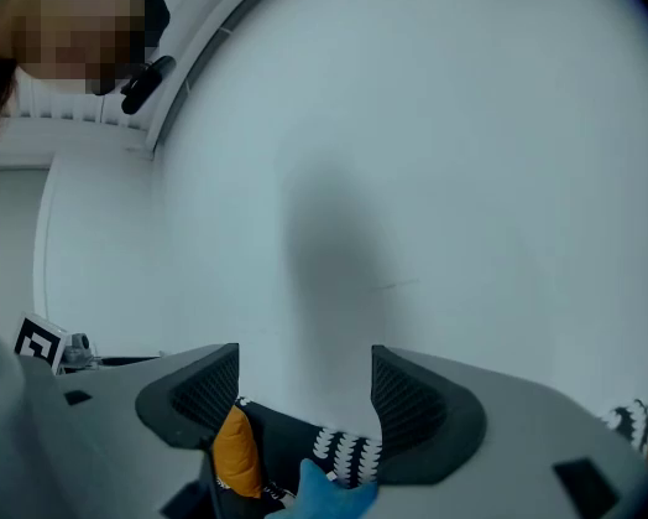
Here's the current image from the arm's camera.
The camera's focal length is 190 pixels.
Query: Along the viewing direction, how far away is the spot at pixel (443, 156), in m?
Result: The spot at pixel (443, 156) sits about 0.259 meters away.
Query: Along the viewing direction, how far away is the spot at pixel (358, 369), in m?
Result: The spot at pixel (358, 369) sits about 0.356 meters away.
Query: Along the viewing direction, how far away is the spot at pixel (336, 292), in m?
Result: The spot at pixel (336, 292) sits about 0.376 meters away.
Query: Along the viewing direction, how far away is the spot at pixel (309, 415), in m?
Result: The spot at pixel (309, 415) sits about 0.427 meters away.
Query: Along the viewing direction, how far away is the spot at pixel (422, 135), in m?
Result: The spot at pixel (422, 135) sits about 0.272 meters away.
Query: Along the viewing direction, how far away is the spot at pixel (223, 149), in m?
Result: The spot at pixel (223, 149) sits about 0.607 meters away.
